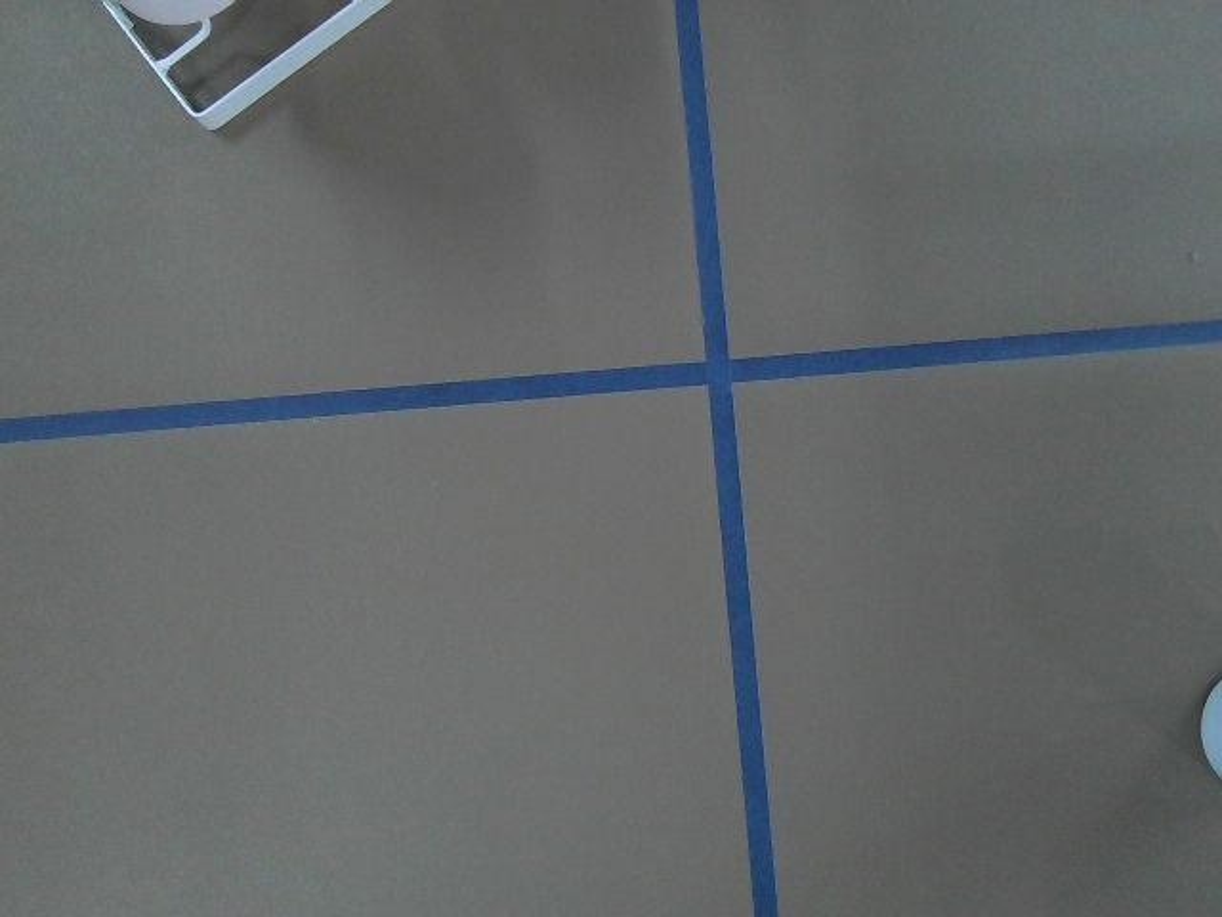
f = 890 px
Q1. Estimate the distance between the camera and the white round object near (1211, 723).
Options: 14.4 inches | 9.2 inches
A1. 14.4 inches

